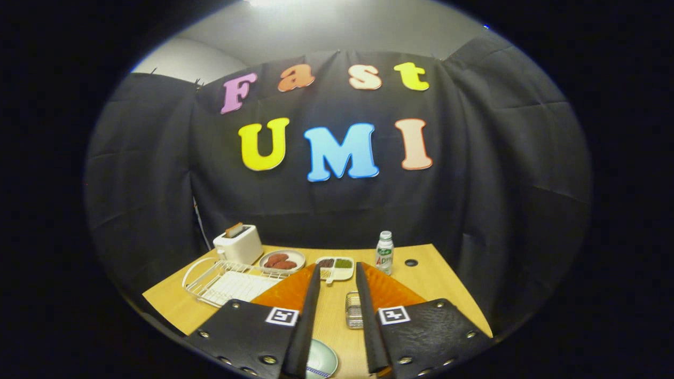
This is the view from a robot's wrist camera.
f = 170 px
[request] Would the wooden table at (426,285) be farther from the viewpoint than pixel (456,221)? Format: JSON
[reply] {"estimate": false}
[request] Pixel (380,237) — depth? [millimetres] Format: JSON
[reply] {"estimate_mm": 527}
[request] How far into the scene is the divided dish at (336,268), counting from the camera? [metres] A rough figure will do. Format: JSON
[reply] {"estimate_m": 0.60}
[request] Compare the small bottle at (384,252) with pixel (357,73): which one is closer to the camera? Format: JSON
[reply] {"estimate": "small bottle at (384,252)"}
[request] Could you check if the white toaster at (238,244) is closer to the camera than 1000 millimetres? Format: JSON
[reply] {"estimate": true}
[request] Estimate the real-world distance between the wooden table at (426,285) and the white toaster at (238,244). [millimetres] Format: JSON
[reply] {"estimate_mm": 696}
